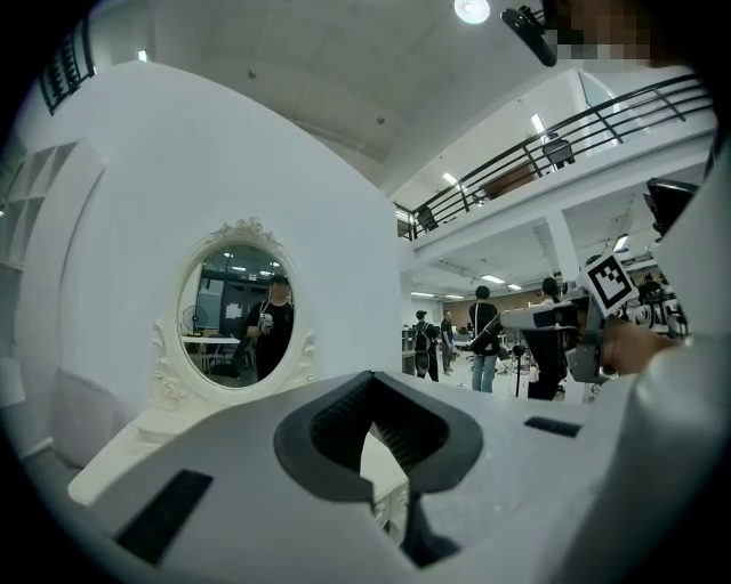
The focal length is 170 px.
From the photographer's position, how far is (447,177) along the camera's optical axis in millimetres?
4196

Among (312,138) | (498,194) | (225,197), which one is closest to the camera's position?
(225,197)

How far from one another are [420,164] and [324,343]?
4.559 metres

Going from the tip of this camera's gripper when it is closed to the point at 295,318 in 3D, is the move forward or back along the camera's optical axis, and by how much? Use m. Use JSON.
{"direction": "forward", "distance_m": 0.541}

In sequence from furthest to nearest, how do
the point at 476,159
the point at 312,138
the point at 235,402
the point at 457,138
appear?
the point at 476,159, the point at 457,138, the point at 312,138, the point at 235,402

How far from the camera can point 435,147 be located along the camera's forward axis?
3.079 m

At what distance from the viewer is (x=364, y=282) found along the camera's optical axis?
35.85 inches

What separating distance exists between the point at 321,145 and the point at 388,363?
4.645 feet

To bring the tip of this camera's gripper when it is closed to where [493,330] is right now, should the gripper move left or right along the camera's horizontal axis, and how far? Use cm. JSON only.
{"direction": "right", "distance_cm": 18.2}

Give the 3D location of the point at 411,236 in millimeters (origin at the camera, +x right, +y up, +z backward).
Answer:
(938, 1143, -3554)

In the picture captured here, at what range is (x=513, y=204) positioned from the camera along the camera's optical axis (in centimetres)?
180.1

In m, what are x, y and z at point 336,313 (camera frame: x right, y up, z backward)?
(-0.148, -0.110, -0.792)

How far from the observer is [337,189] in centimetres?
90.9

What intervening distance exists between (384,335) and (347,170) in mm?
1055

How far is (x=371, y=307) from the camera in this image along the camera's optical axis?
91.1 cm

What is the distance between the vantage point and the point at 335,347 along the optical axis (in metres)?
0.763

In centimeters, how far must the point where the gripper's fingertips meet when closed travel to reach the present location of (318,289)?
69.4

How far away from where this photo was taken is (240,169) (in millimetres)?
611

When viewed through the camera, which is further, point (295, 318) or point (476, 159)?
point (476, 159)

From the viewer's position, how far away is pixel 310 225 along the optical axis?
78.2cm

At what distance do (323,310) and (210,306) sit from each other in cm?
46.9

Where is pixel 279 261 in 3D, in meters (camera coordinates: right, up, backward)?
(-0.363, 0.114, -0.653)

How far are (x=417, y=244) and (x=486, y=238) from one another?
1.364m

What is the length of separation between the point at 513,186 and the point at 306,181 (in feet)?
10.448

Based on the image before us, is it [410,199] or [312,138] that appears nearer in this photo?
[312,138]

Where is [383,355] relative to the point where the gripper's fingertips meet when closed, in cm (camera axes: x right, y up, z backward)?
(7.4, -30.6, -79.0)

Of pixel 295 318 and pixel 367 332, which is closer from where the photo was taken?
pixel 295 318
